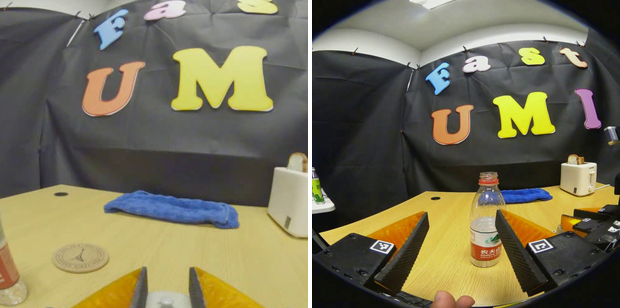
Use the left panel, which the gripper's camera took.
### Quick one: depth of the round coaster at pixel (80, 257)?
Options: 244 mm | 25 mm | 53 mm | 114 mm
244 mm

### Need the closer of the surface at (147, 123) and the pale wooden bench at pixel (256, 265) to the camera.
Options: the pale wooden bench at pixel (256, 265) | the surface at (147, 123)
the pale wooden bench at pixel (256, 265)

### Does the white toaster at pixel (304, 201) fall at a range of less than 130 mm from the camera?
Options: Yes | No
No

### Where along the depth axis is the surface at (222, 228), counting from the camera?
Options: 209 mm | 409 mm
409 mm

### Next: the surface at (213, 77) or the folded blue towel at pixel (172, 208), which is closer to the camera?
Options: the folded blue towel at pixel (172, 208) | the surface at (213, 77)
the folded blue towel at pixel (172, 208)

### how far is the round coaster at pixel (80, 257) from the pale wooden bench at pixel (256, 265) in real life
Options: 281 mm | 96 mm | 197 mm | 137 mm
281 mm

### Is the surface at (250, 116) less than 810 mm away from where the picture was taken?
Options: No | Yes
Yes

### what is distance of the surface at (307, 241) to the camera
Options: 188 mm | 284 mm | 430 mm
284 mm

